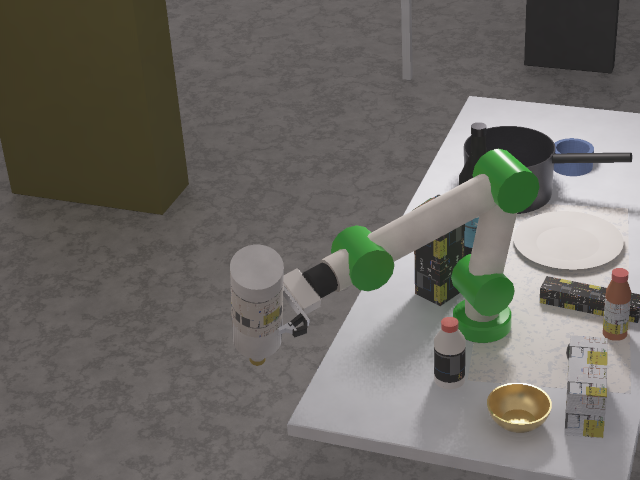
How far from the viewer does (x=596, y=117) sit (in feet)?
10.171

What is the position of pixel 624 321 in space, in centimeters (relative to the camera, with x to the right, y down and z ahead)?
(56.3, 15.1, 232.1)

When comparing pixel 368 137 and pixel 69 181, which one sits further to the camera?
pixel 368 137

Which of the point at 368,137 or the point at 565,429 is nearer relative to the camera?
the point at 565,429

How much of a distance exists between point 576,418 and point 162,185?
7.556 ft

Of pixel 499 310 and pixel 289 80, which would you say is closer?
pixel 499 310

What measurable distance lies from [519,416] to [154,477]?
4.082 ft

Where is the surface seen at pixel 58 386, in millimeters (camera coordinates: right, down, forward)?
(-717, 402, 3444)

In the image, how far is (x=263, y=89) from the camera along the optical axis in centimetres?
496.1

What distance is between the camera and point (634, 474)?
3035 millimetres

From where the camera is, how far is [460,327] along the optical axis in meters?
2.361

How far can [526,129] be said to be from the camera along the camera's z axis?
2828 mm

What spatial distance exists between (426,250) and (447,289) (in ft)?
0.317

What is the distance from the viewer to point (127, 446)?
126.79 inches

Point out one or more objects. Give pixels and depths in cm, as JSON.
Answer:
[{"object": "box", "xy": [581, 297], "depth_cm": 240.7}]

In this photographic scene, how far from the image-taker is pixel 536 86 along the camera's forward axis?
4.851 m

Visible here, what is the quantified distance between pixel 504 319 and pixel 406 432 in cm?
33.5

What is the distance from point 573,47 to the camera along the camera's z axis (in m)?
4.904
